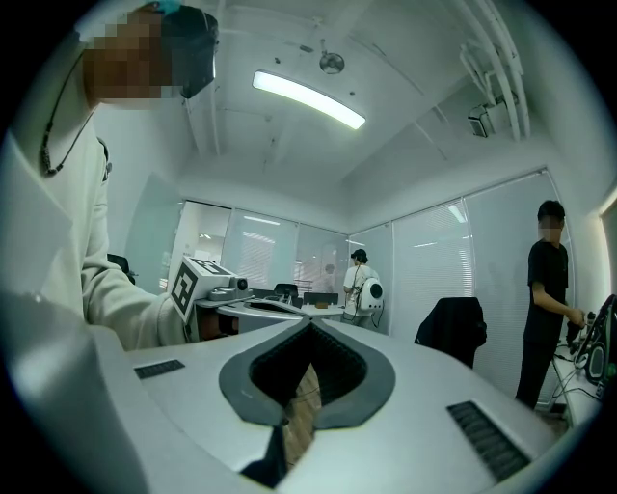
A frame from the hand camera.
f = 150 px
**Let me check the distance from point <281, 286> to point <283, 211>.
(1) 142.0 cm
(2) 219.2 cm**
1

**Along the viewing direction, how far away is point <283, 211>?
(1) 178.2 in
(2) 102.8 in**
2

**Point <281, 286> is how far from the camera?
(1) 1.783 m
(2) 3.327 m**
1

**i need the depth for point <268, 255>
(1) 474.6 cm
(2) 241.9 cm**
2

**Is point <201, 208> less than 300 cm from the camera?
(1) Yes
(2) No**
1

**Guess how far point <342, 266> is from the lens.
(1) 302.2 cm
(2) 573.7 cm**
1

